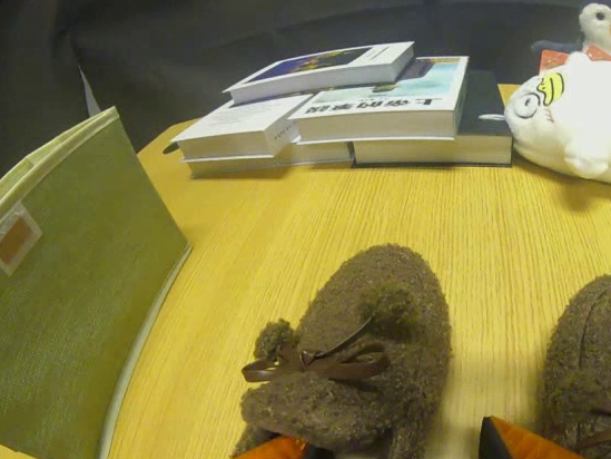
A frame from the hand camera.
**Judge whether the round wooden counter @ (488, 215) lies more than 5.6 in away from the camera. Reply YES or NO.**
YES

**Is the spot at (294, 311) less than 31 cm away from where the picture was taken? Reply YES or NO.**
YES

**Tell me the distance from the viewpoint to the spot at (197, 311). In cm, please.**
Roughly 27.5 cm.

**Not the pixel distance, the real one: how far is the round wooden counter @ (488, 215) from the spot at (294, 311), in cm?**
About 16.7 cm apart.

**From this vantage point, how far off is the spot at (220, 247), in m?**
Roughly 0.331 m from the viewpoint.

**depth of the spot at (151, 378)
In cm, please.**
I'd estimate 23.8 cm.

